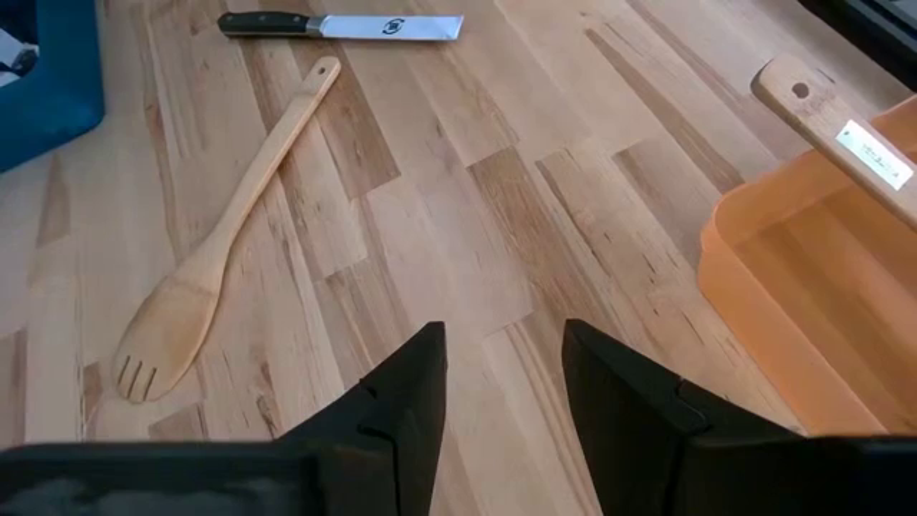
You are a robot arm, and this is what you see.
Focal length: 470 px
> Lining up with the black-handled knife near [262, 23] — what's the left/right and up/down move for the gripper? Reply in plain English.
You point straight at the black-handled knife near [262, 23] after moving 20.2 centimeters to the left and 10.7 centimeters up.
> Which one's closer to the fingers, the slotted wooden spoon near [169, 323] or the wooden handle near [794, 91]? Reply in plain English.
Between the slotted wooden spoon near [169, 323] and the wooden handle near [794, 91], my fingertips are closest to the wooden handle.
> Where is the orange shallow tray near [810, 251] left-right relative to the gripper fingers, and how far? Reply in plain English.
The TCP must translate sideways to align with the orange shallow tray near [810, 251], by 18.8 centimeters to the right.
> How far does the camera sit from the orange shallow tray near [810, 251]? Reply in plain English.
The orange shallow tray near [810, 251] appears at a camera distance of 26.8 centimeters.
> how far do the fingers have to go forward to get to the black-handled knife near [262, 23]
Reply in plain English.
The forward distance from the fingertips along the tool axis to the black-handled knife near [262, 23] is 37.8 centimeters.
